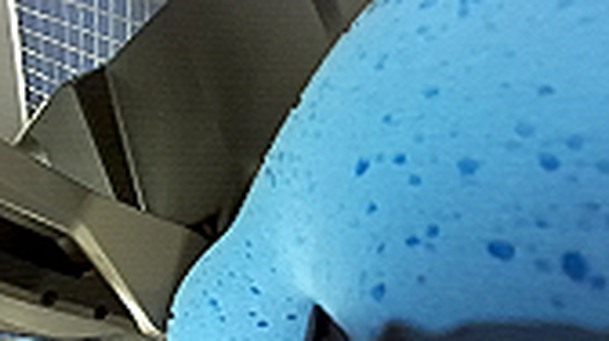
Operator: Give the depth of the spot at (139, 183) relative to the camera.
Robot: 39.3 centimeters
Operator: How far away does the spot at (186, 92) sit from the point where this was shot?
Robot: 33.5 centimeters
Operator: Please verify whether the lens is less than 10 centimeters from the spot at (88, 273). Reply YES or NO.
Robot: NO
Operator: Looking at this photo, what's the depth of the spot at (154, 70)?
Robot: 35.6 centimeters
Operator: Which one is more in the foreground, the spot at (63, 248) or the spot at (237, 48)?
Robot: The spot at (63, 248)
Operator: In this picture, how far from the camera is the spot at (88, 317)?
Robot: 19.4 centimeters
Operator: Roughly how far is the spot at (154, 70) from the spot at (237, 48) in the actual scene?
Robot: 15.2 centimeters
